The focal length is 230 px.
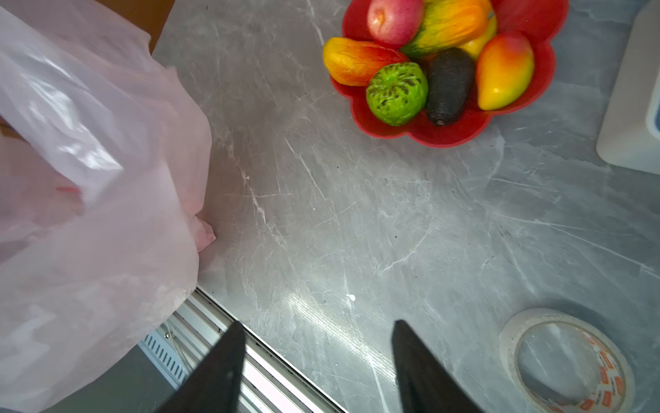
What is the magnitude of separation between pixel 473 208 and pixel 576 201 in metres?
0.097

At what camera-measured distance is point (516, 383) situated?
0.228 m

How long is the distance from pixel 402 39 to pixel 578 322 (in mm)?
323

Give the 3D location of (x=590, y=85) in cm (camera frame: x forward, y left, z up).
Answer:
(26.4, -30.7, 12.2)

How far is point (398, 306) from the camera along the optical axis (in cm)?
29.7

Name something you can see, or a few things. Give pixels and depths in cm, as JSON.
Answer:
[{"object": "tape roll", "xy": [567, 360], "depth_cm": 23.4}, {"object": "red dish", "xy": [446, 138], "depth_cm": 26.6}]

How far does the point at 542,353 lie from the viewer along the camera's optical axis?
0.243 m

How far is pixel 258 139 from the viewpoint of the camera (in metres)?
0.409

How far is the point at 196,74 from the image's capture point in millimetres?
490

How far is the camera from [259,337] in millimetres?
360

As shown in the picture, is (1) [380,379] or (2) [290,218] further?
(2) [290,218]

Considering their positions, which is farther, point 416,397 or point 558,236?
point 558,236

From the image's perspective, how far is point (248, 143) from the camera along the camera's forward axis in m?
0.416

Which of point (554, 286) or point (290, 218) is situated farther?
point (290, 218)

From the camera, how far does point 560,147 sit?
26.5cm

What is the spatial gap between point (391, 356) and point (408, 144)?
0.855 ft

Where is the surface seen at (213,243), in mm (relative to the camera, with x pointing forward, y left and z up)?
(408, 192, -72)

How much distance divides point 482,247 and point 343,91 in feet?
0.826
